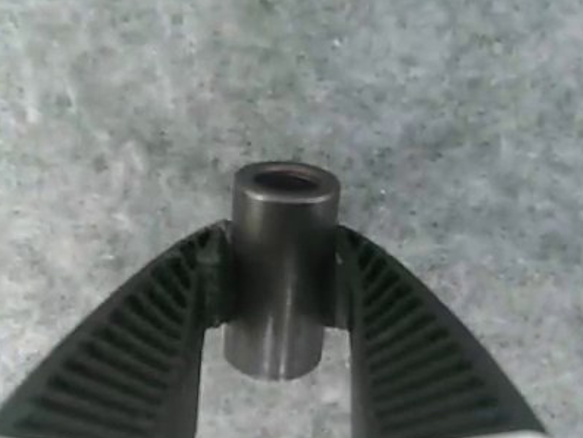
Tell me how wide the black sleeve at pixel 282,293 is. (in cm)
It measures about 1.8 cm.
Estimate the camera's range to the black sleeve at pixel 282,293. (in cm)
Roughly 11.3 cm from the viewpoint.
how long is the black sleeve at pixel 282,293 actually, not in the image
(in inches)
Approximately 1.5 in.
